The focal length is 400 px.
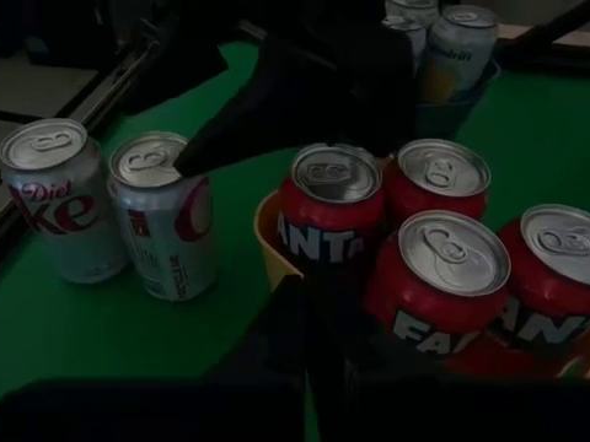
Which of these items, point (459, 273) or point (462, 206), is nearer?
point (459, 273)

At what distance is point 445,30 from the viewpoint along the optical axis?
41.9 centimetres

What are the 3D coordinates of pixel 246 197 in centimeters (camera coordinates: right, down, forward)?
(-5.0, -2.4, 40.3)

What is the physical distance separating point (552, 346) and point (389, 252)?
0.352ft

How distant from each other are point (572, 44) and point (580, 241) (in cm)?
57.9

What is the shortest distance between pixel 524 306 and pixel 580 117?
45.0cm

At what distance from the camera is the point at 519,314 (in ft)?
0.728

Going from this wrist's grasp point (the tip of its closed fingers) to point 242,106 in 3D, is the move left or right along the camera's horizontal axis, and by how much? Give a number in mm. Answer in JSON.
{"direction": "left", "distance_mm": 25}

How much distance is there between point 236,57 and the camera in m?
0.613

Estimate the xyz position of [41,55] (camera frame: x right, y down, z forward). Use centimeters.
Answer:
(-156.4, -102.0, 231.6)

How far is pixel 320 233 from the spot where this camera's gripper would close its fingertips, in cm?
12.7

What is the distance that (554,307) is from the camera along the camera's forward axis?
0.683 ft

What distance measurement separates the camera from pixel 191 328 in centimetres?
30.0

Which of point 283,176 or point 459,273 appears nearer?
point 459,273

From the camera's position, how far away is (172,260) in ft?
0.899

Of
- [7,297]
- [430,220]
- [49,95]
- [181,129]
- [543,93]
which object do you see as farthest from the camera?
[49,95]

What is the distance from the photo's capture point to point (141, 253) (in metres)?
0.274

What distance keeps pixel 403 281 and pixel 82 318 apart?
0.799 ft

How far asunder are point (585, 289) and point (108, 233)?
0.292m

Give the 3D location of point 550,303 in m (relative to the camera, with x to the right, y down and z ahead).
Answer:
(0.126, 0.041, 0.208)

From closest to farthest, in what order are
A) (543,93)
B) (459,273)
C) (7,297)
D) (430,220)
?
(459,273)
(430,220)
(7,297)
(543,93)

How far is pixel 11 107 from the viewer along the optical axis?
6.600 ft

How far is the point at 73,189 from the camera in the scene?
24.5 cm

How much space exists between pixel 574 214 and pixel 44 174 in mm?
309

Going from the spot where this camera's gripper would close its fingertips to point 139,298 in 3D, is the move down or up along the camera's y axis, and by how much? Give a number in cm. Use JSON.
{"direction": "down", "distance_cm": 4.3}

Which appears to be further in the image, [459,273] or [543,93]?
[543,93]

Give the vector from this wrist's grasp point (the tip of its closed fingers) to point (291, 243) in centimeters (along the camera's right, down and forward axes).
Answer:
(-0.3, -0.6, 14.5)
